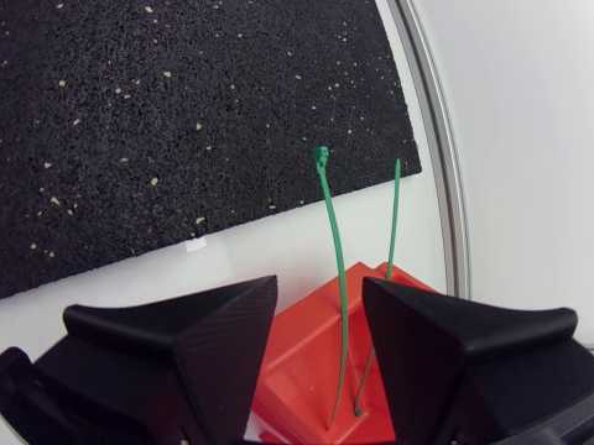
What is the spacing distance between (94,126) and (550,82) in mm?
549

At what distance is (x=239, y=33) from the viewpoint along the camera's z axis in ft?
0.607

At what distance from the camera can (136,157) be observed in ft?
0.474

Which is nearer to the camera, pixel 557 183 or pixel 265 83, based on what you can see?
pixel 265 83

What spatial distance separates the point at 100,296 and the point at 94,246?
33mm

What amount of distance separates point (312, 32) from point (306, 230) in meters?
0.196

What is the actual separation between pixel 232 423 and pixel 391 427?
0.275m

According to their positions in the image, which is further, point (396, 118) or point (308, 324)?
point (396, 118)

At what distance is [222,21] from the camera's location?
0.571ft

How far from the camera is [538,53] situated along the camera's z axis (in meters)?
0.255

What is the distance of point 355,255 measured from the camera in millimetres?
283

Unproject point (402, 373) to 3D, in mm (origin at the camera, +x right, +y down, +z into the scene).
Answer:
(31, 47, 73)

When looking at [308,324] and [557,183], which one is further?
[557,183]

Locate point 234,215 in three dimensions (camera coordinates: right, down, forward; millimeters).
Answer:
(-42, -4, 187)

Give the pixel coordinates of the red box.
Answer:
(311, 365)

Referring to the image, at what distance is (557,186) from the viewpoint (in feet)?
0.981

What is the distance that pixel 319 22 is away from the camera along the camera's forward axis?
242 mm

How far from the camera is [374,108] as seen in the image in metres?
0.295
